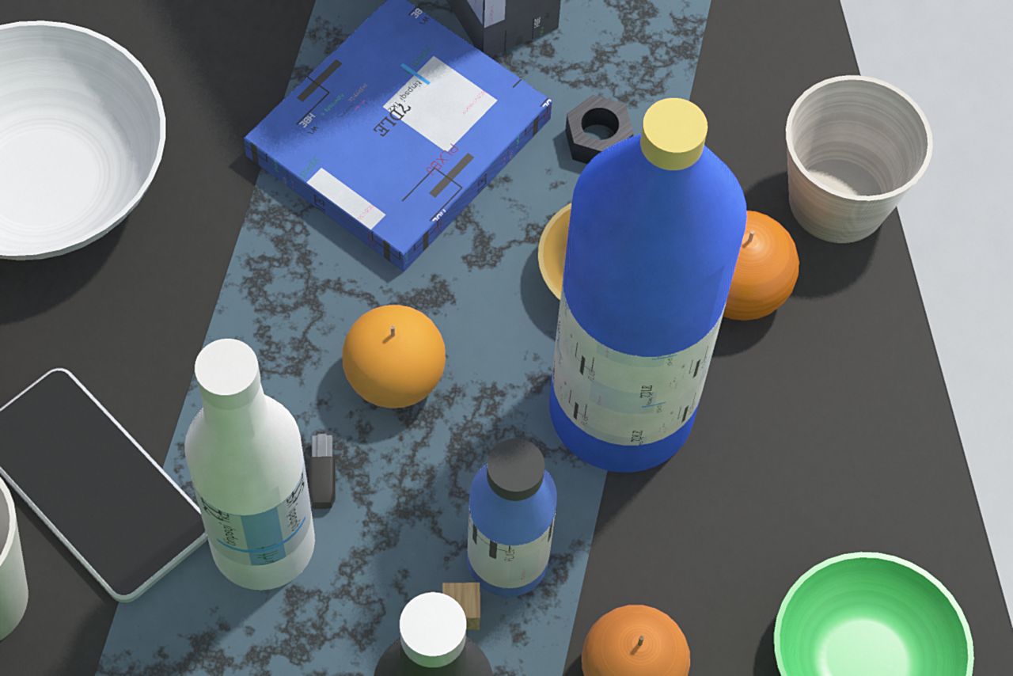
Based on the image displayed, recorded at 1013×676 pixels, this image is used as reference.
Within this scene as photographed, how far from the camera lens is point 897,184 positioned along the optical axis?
4.214 ft

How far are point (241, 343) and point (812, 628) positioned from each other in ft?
1.272

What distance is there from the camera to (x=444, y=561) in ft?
3.915

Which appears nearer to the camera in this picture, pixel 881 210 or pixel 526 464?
pixel 526 464

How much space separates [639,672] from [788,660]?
0.096 m

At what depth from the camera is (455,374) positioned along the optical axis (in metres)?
1.247

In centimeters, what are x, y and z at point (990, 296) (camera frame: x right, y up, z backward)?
(55.4, 4.8, -236.4)

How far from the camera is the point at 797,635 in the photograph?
1169 mm

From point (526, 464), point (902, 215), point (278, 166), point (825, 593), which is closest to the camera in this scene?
point (526, 464)

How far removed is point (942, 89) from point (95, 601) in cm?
158.1

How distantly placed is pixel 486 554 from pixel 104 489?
233mm

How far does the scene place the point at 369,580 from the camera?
3.893ft

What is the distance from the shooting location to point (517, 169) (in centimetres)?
131.3

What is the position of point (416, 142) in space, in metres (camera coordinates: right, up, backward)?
(-0.056, 0.123, -1.294)

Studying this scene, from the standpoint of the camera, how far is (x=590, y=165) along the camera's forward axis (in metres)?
1.037

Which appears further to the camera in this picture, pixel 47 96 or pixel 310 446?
pixel 47 96

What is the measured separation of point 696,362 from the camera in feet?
3.660

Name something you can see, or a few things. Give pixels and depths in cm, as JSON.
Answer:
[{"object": "phone", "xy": [96, 486], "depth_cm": 119.9}, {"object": "cup", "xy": [853, 155], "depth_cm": 131.4}]
